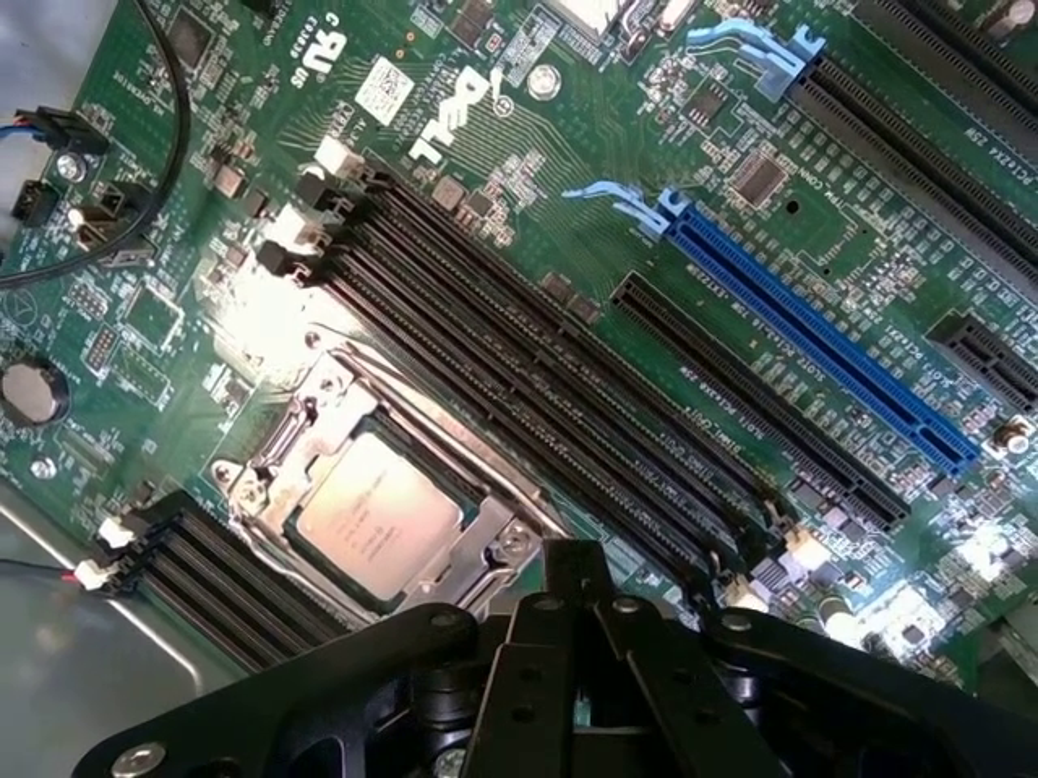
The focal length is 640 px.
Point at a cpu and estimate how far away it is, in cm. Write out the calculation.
Position in the image: (370, 508)
Endpoints: (326, 476), (425, 563)
Size in pixels = √((425 - 326)² + (563 - 476)²) = 132 px
Physical size ≈ 3.8 cm
Distance = focal length × physical size / size in pixels = 640 × 3.8 / 132 = 18.4 cm
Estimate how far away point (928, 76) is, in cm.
13.8
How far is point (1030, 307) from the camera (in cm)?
14.6
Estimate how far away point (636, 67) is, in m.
0.150
